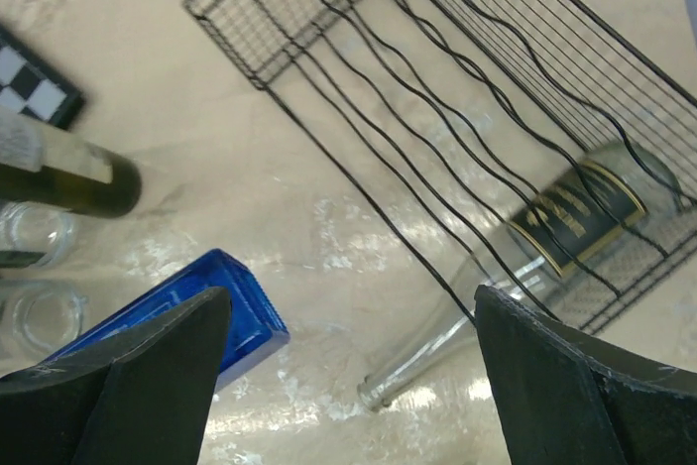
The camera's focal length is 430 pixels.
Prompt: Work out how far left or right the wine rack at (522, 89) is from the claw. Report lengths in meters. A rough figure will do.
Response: Right 0.17 m

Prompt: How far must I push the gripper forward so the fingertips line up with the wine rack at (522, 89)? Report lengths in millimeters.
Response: 315 mm

